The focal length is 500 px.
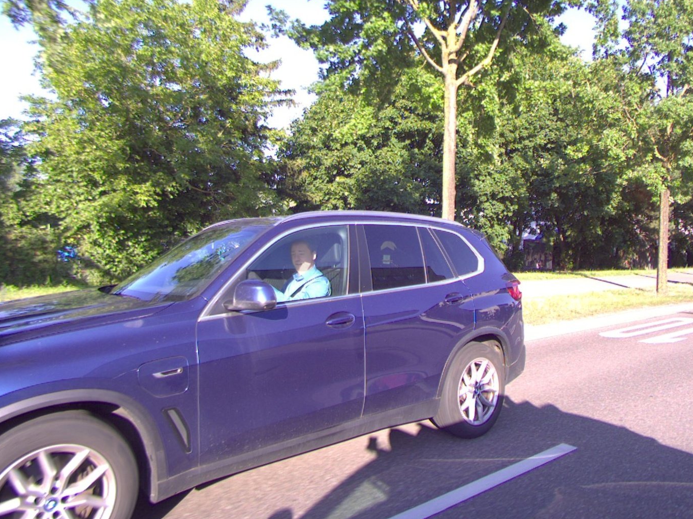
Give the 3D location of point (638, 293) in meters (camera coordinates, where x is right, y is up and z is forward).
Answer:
(8.52, -0.95, 14.56)

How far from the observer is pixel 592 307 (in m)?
10.9

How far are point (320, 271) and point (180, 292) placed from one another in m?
1.18

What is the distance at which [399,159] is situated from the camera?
76.7 feet

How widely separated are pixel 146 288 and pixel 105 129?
52.0 feet

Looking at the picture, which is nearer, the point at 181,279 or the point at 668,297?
the point at 181,279

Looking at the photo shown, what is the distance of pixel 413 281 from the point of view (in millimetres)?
3969

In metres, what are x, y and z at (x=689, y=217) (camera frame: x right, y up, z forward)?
(26.16, 3.11, 37.85)

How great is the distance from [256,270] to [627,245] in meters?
41.2

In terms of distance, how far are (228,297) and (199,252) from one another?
4.59 ft

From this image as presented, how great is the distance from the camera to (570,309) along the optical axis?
10.4 m

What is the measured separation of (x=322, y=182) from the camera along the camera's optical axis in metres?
22.1

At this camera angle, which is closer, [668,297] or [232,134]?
[668,297]

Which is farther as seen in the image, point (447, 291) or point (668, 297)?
point (668, 297)

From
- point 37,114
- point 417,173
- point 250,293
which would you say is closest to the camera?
point 250,293

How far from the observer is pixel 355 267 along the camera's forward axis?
3774 millimetres

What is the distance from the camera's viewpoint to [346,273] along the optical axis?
12.4 ft

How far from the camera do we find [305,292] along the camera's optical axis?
3526mm

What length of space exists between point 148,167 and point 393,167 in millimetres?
10899

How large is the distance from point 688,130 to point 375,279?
15.5 metres

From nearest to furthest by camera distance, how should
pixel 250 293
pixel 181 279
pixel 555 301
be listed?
pixel 250 293, pixel 181 279, pixel 555 301

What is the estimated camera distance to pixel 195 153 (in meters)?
15.8

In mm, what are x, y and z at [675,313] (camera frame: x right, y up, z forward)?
(7478, -1186, 11345)
